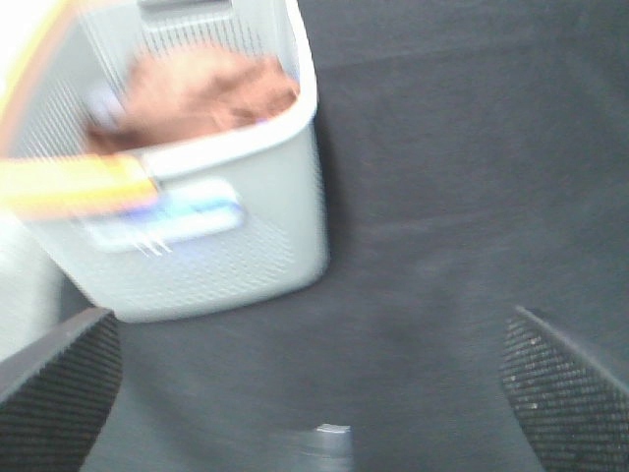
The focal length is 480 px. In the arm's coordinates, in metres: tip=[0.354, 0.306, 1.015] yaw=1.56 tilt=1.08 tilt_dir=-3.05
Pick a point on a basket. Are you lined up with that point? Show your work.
Basket: pixel (257, 231)
Spot straight below the gripper: below the picture
Gap right in the picture ≈ -0.073 m
Gap up in the picture ≈ 0.188 m
Picture right, in the arm's axes = (cos(yaw), sin(yaw)) = (cos(1.56), sin(1.56)) = (0.011, 1.000)
Picture up, in the arm's axes = (-sin(yaw), cos(yaw)) = (-1.000, 0.011)
Move = gap right * picture right + gap up * picture up = -0.073 * (0.011, 1.000) + 0.188 * (-1.000, 0.011) = (-0.189, -0.071) m
Target = tip + move = (0.354, 0.306) + (-0.189, -0.071) = (0.165, 0.235) m
Length of the move = sqrt((-0.189)^2 + (-0.071)^2) = 0.202 m
Lined up (within 0.02 m)? 0.202 >= 0.02, so no
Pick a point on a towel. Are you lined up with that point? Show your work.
Towel: pixel (201, 90)
Spot straight below the gripper: below the picture
Gap right in the picture ≈ -0.146 m
Gap up in the picture ≈ 0.382 m
Picture right, in the arm's axes = (cos(yaw), sin(yaw)) = (cos(1.56), sin(1.56)) = (0.011, 1.000)
Picture up, in the arm's axes = (-sin(yaw), cos(yaw)) = (-1.000, 0.011)
Move = gap right * picture right + gap up * picture up = -0.146 * (0.011, 1.000) + 0.382 * (-1.000, 0.011) = (-0.384, -0.142) m
Target = tip + move = (0.354, 0.306) + (-0.384, -0.142) = (-0.030, 0.164) m
Length of the move = sqrt((-0.384)^2 + (-0.142)^2) = 0.409 m
Lined up (within 0.02 m)? 0.409 >= 0.02, so no
